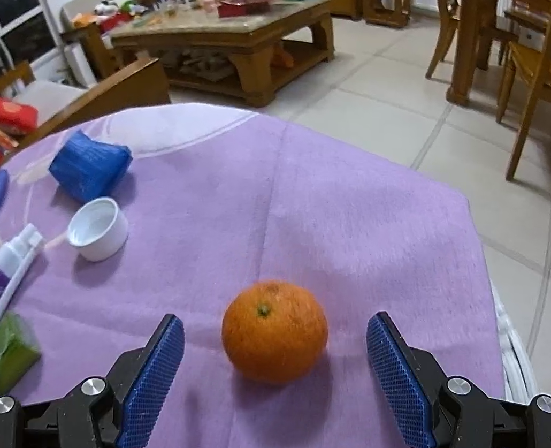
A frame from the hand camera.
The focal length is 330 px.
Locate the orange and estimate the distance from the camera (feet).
column 274, row 331, 0.3 feet
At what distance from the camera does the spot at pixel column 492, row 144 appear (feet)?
That's 4.3 feet.
